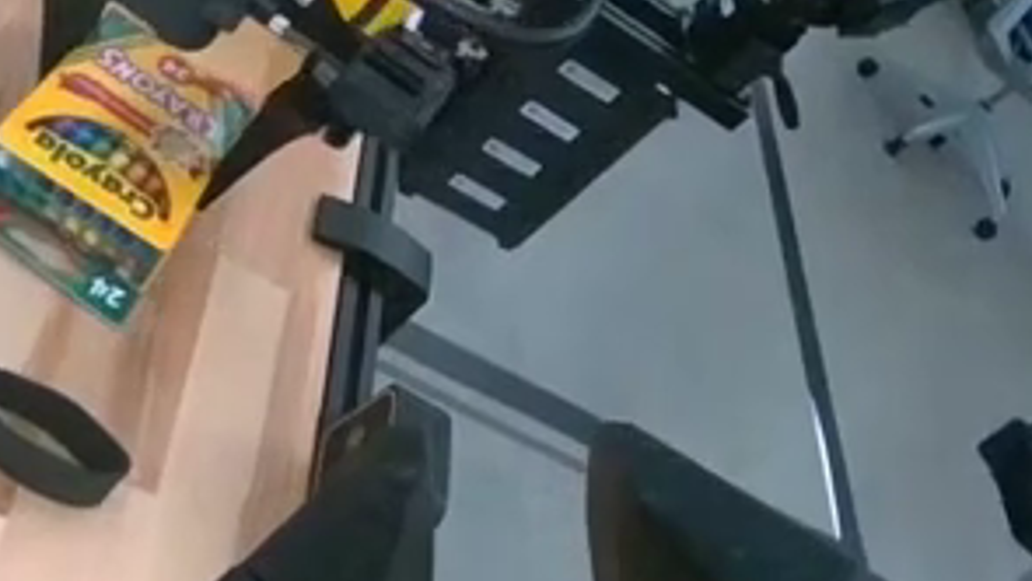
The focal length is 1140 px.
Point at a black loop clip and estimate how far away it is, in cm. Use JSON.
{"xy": [43, 435], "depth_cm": 35.9}
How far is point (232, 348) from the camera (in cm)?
43.0
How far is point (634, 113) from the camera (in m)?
0.78
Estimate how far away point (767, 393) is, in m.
2.30
